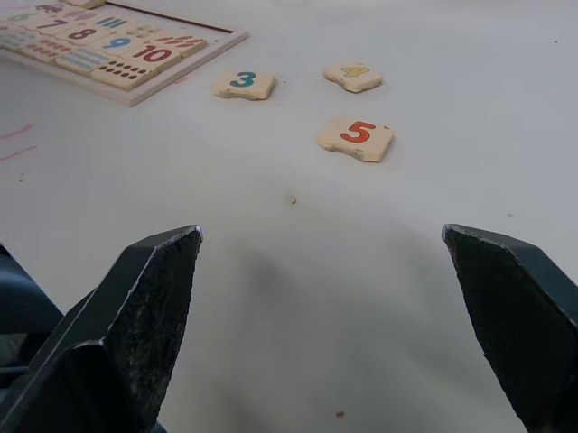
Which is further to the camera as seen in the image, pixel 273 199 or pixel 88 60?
pixel 88 60

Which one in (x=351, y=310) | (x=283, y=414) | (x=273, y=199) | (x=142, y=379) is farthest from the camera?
(x=273, y=199)

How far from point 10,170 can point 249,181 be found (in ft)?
0.394

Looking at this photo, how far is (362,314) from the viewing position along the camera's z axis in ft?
0.394

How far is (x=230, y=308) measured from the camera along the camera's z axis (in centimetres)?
12.2

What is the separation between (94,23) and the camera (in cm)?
28.9

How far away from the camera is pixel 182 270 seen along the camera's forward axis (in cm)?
8.7

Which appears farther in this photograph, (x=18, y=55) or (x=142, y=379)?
(x=18, y=55)

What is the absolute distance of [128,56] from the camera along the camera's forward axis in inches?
9.75

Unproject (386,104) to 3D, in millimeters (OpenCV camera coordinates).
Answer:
(59, -69, 215)

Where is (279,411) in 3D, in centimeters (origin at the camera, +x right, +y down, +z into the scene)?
(-0.3, 5.6, 10.1)

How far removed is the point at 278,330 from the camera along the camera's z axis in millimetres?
117

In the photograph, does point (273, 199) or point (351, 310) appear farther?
point (273, 199)

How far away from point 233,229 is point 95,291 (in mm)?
85

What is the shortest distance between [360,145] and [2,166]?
181 mm

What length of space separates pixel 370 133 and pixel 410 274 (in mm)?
86

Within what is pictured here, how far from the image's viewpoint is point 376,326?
117 millimetres

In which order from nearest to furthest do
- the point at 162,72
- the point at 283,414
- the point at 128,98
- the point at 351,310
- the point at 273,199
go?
1. the point at 283,414
2. the point at 351,310
3. the point at 273,199
4. the point at 128,98
5. the point at 162,72

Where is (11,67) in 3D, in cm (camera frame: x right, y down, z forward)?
(-19.6, -10.5, 24.4)

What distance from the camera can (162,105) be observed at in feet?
0.703

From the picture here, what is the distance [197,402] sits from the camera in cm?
10.1

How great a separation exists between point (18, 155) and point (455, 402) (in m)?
0.221

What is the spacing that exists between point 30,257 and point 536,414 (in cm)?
16.6
